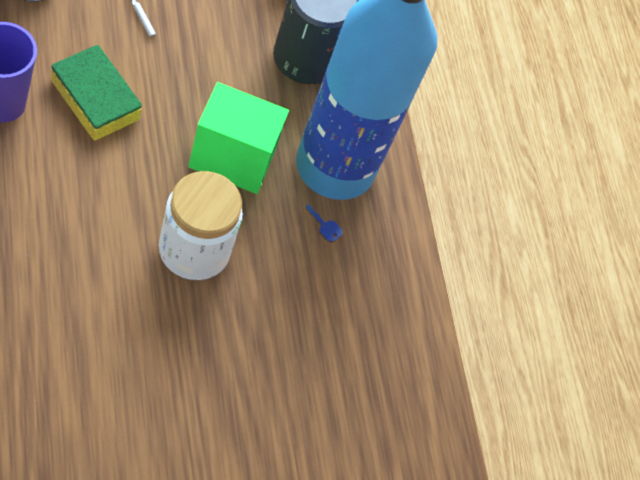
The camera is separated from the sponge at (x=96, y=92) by 1.32 m.
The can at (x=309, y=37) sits 1.34 m from the camera.
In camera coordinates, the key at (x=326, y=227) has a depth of 1.33 m.
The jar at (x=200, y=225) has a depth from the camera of 1.19 m.
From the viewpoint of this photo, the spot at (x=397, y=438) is 1.24 m away.
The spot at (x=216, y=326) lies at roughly 1.26 m from the camera.
